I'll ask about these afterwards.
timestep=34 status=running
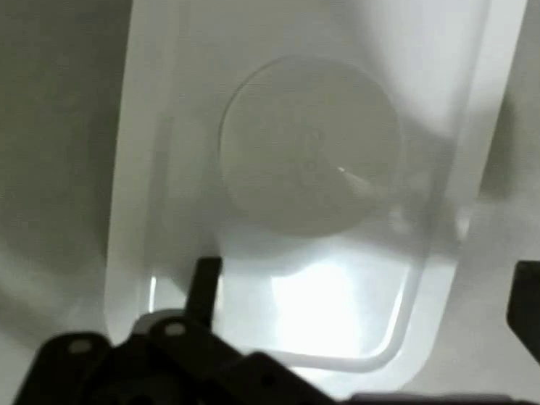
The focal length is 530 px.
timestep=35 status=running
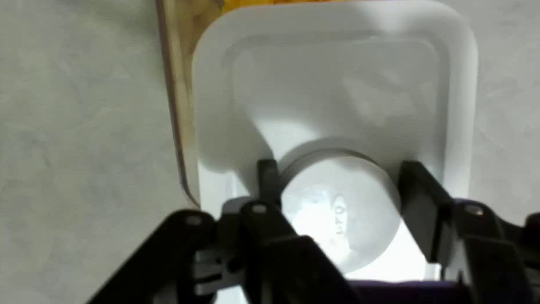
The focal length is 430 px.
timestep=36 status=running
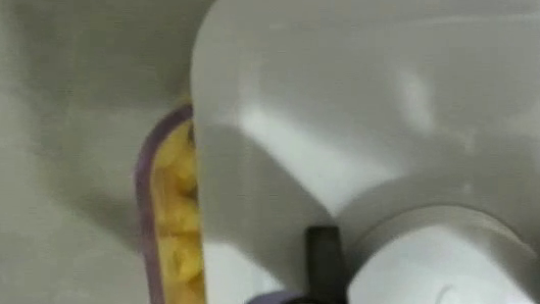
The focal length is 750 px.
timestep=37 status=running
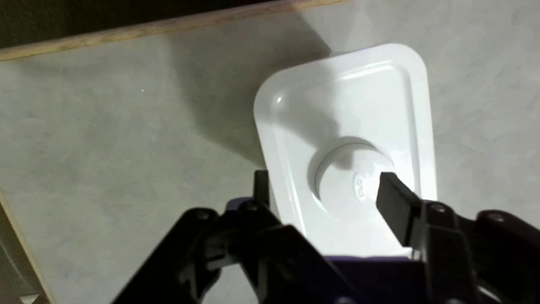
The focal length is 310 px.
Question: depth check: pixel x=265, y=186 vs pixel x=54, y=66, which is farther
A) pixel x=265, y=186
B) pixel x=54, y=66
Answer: B) pixel x=54, y=66

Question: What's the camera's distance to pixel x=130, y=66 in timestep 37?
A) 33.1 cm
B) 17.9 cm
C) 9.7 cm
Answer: A) 33.1 cm

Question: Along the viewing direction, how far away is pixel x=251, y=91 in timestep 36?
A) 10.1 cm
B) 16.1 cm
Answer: B) 16.1 cm

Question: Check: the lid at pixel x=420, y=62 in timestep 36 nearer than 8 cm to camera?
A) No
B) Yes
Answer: A) No

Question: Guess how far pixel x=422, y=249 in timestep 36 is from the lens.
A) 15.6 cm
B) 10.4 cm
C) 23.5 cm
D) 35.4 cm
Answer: A) 15.6 cm

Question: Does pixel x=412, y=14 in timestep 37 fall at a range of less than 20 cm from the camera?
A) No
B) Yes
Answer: A) No

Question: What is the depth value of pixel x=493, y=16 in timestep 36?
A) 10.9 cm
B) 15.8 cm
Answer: B) 15.8 cm

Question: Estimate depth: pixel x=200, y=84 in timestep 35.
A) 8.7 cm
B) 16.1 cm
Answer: B) 16.1 cm

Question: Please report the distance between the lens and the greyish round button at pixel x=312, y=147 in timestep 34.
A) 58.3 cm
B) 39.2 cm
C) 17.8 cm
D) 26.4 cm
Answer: C) 17.8 cm

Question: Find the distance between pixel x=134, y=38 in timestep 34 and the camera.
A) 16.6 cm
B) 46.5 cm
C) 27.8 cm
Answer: A) 16.6 cm

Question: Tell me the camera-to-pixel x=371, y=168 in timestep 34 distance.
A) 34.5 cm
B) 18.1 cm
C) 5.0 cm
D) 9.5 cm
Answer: B) 18.1 cm

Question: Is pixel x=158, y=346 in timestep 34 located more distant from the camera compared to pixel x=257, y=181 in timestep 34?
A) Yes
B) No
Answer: B) No

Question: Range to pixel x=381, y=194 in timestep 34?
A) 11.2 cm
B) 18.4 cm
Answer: B) 18.4 cm

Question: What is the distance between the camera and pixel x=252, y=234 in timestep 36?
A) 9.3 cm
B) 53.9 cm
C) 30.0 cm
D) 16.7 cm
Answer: D) 16.7 cm

